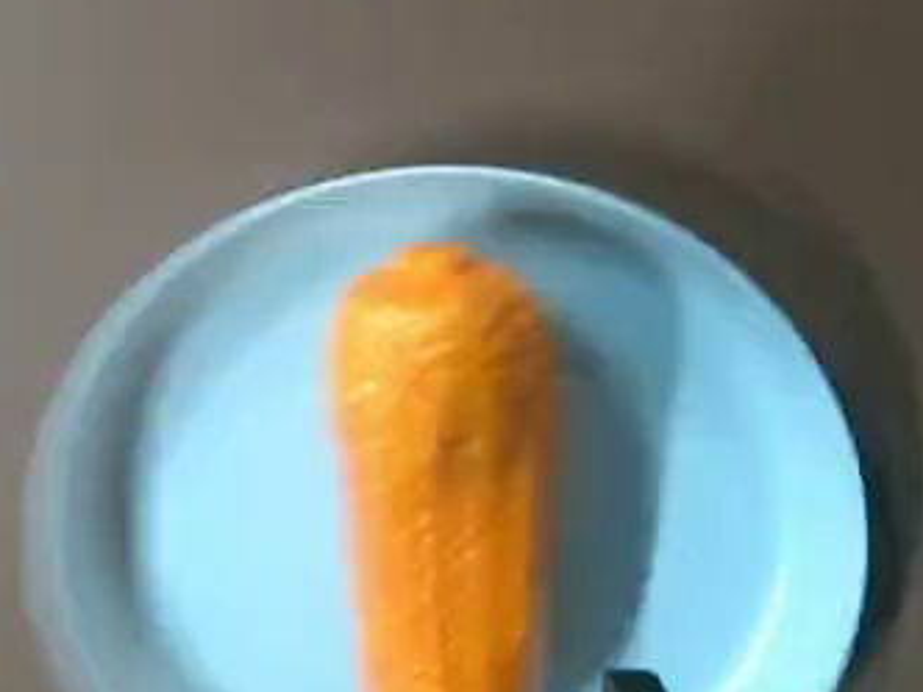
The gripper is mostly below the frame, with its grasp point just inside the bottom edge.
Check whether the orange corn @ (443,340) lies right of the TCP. Yes
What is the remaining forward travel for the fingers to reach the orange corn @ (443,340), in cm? 5.7
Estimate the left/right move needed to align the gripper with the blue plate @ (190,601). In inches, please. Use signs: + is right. -1.3
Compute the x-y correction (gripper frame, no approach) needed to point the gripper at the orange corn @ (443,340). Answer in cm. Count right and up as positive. (2.6, 4.1)
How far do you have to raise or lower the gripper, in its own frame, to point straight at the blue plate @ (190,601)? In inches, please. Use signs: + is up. -1.5
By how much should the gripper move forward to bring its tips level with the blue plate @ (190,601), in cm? 11.9
